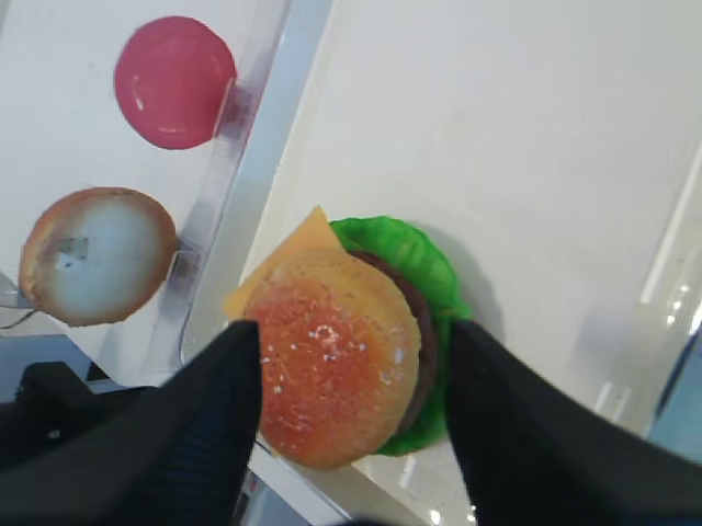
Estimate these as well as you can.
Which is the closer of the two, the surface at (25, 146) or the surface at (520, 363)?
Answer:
The surface at (520, 363)
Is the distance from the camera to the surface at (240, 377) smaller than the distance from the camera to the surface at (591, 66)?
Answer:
Yes
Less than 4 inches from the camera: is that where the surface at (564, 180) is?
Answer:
No
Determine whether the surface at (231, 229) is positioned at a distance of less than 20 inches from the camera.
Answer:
Yes
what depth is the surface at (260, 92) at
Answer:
12.8 inches
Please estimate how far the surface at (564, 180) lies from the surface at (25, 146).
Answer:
20.8 inches
